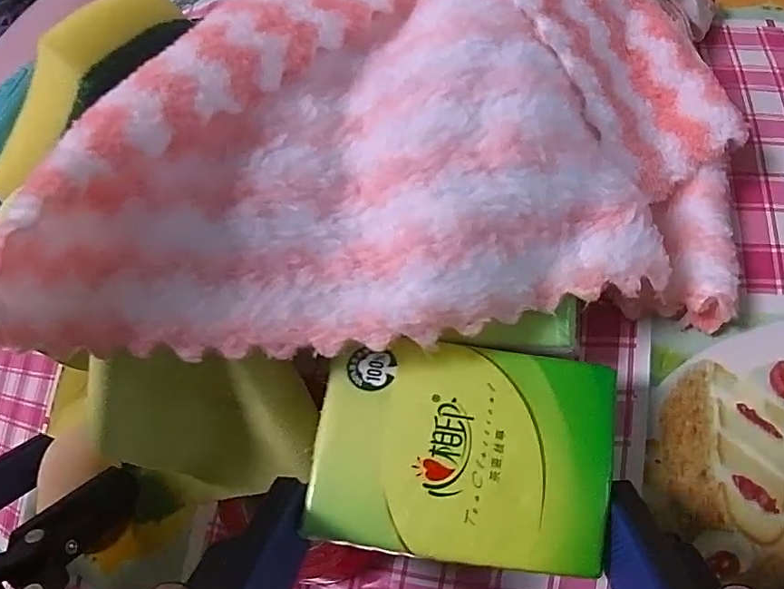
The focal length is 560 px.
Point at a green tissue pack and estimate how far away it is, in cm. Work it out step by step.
Location: (465, 458)
Opposite edges: (316, 435), (612, 474)
Size in pixels = √((612 − 316)² + (474 − 435)²) = 299 px
Actual size ≈ 6.2 cm
Distance from the camera = focal length × actual size ÷ size in pixels = 560 × 6.2 ÷ 299 = 11.6 cm
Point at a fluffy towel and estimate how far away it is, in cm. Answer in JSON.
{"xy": [366, 152], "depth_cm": 11.7}
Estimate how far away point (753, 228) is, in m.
0.141
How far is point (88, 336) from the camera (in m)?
0.096
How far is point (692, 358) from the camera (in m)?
0.133
